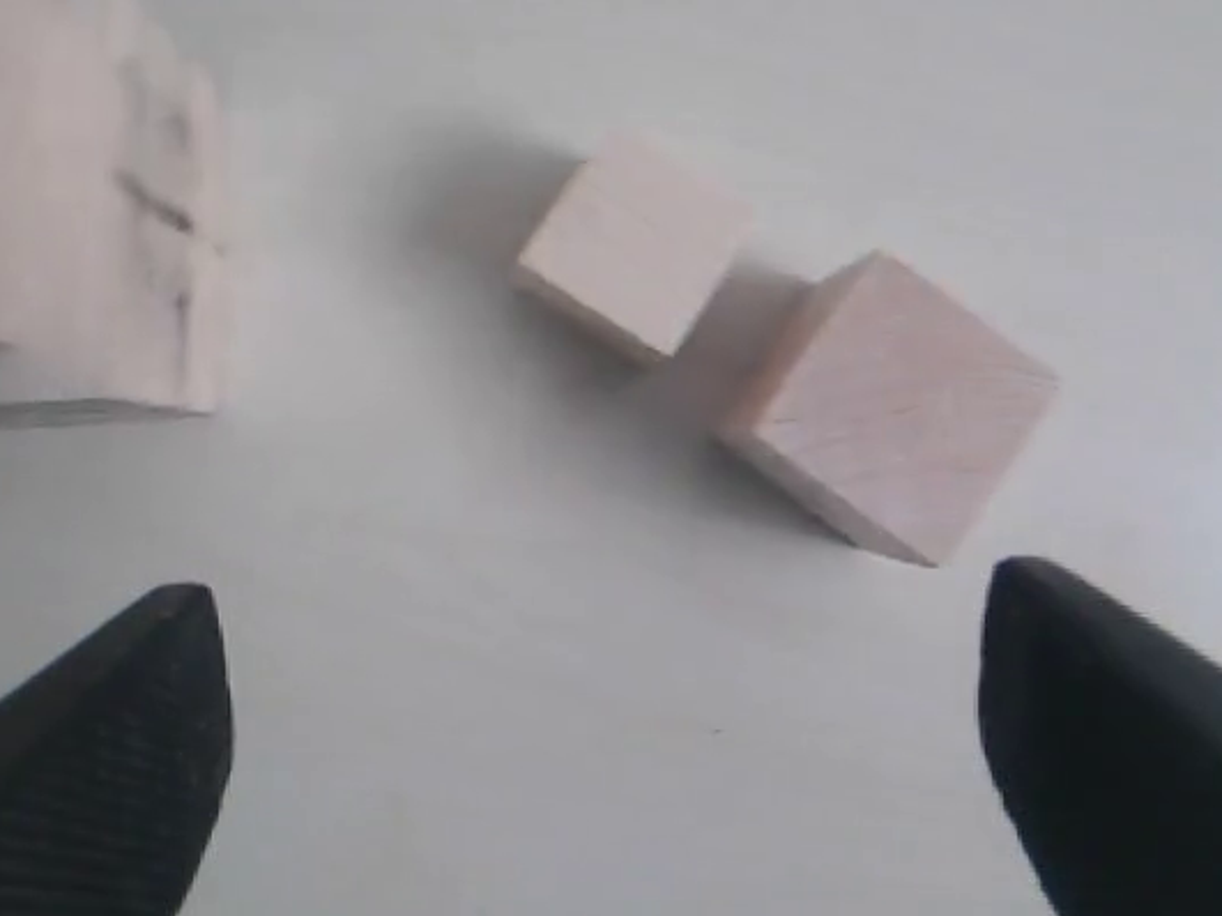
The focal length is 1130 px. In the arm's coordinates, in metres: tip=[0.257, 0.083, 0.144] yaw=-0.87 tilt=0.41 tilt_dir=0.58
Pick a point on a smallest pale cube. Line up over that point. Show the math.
Smallest pale cube: at (636, 245)
Going straight down, the gripper lands at: (544, 506)
Offset right in the image: about 0.018 m
Offset up in the image: about 0.062 m
Image right, in the arm's axes = (cos(yaw), sin(yaw)) = (cos(-0.87), sin(-0.87)) = (0.645, -0.764)
Image up, in the arm's axes = (-sin(yaw), cos(yaw)) = (0.764, 0.645)
Move = offset right * image right + offset up * image up = 0.018 * (0.645, -0.764) + 0.062 * (0.764, 0.645) = (0.059, 0.026) m
Target = tip + move = (0.257, 0.083) + (0.059, 0.026) = (0.316, 0.109) m
Length of the move = sqrt(0.059^2 + 0.026^2) = 0.064 m
Lined up before the move (within 0.02 m)? 0.064 >= 0.02, so no
